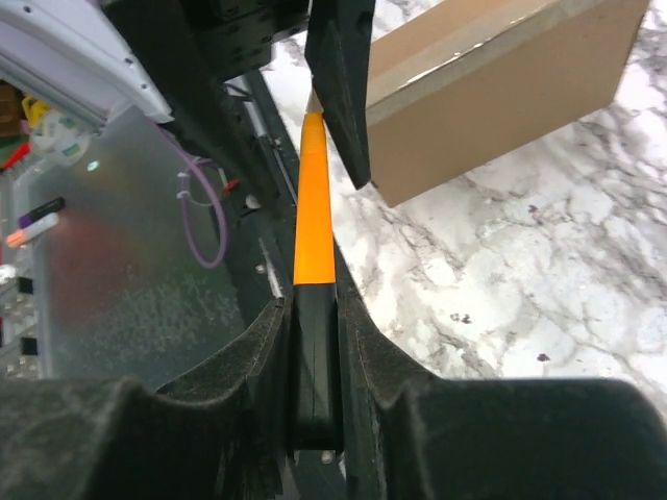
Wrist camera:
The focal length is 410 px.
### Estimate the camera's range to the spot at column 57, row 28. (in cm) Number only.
37.3

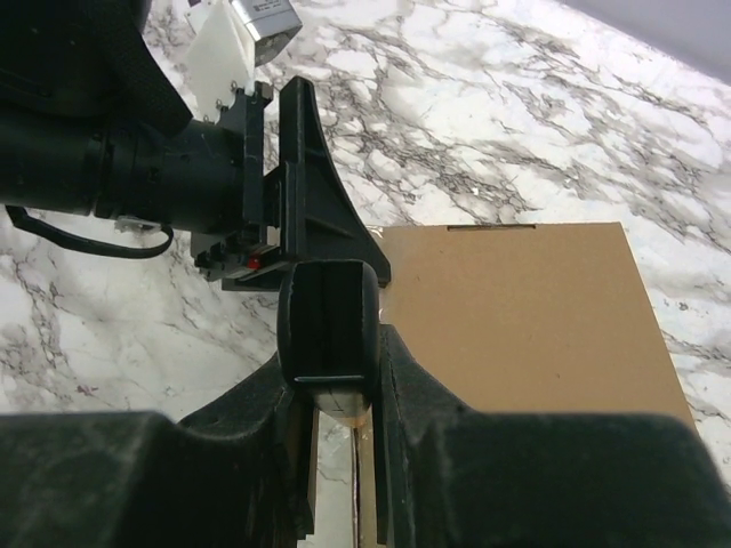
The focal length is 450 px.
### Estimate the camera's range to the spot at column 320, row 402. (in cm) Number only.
10.2

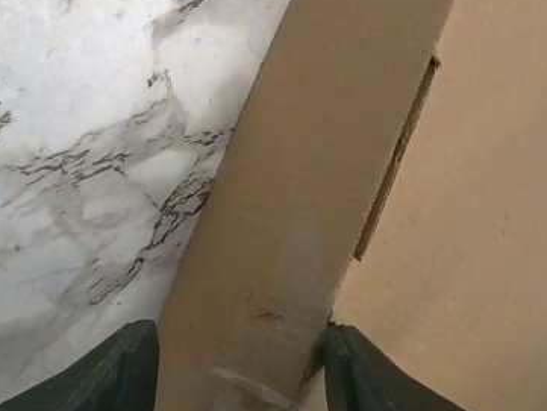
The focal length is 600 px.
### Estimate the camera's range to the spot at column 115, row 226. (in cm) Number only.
17.4

